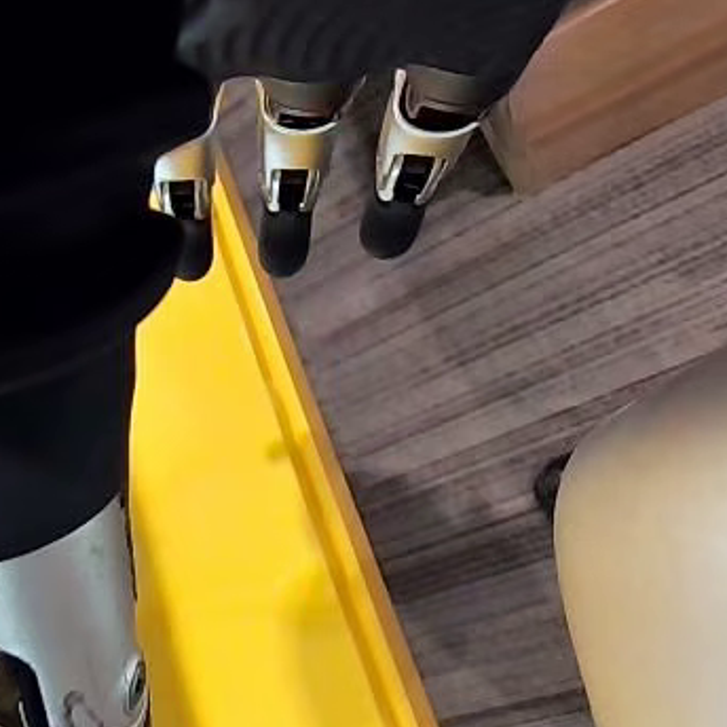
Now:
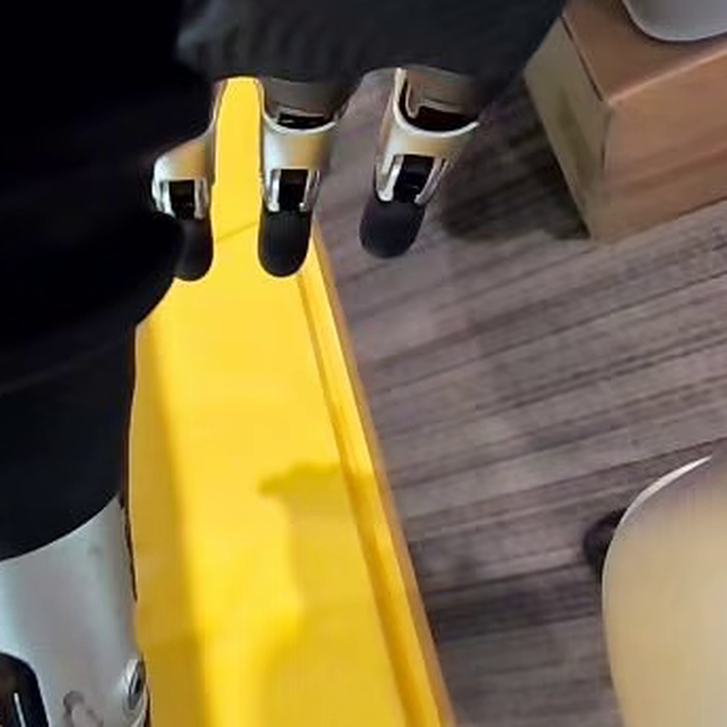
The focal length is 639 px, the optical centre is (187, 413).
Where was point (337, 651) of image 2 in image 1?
[301, 634]
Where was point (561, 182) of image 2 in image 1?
[480, 140]
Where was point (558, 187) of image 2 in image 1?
[478, 144]
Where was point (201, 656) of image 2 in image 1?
[176, 653]
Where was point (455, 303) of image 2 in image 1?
[392, 270]
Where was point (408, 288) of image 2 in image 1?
[346, 260]
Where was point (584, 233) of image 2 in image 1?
[507, 187]
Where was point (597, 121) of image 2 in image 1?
hidden
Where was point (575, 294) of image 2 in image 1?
[505, 249]
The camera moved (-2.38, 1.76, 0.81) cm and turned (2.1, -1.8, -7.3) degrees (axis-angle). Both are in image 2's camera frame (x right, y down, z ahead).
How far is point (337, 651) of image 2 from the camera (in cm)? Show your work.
Match in image 1: (301, 634)
Lens distortion: small
Corrected for the turn = (301, 634) rotated by (-2.1, 1.8, 7.3) degrees = (292, 676)
Parallax in x = 292 - 337 = -45 px
Pixels from centre = 292 - 187 = 105 px
Depth = (focal length * move right - pixels from centre * move ahead) / parallax = (639 * (-2.38) - 105 * 0.81) / (-45) = (-1520.82 - 85.05) / (-45) = -1605.87 / (-45) = 35.7 cm
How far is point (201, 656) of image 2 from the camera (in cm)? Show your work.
Match in image 1: (176, 653)
Lens distortion: small
Corrected for the turn = (176, 653) rotated by (-2.1, 1.8, 7.3) degrees = (164, 678)
Parallax in x = 164 - 201 = -37 px
Pixels from centre = 164 - 187 = -23 px
Depth = (focal length * move right - pixels from centre * move ahead) / parallax = (639 * (-2.38) - (-23) * 0.81) / (-37) = (-1520.82 - (-18.63)) / (-37) = -1502.19 / (-37) = 40.6 cm
